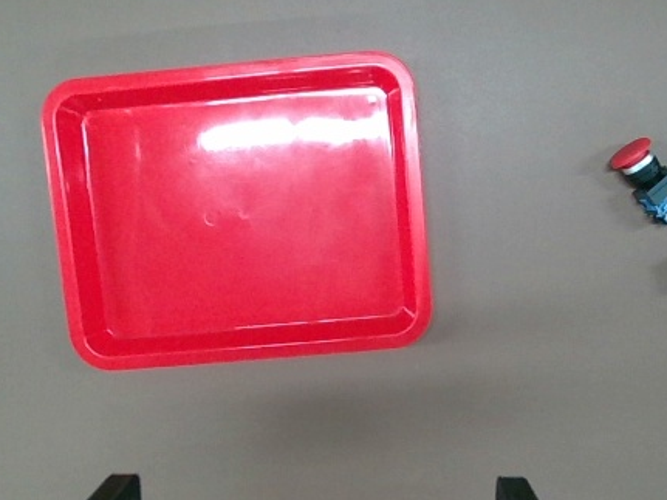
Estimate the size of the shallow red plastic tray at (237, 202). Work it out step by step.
True span: about 33.0 cm
Edge pixels: (56, 227), (421, 196)
Apparent span = sqrt((421 - 56)^2 + (227 - 196)^2) = 366 px
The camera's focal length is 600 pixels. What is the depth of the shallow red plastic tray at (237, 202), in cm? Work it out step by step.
Depth = focal length * true span / apparent span = 600 * 33.0 / 366 = 54.1 cm
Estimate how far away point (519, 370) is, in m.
0.57
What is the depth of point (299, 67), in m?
0.52
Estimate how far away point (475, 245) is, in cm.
56.3
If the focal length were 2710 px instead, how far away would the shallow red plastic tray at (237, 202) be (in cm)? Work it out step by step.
Depth = focal length * true span / apparent span = 2710 * 33.0 / 366 = 244.3 cm
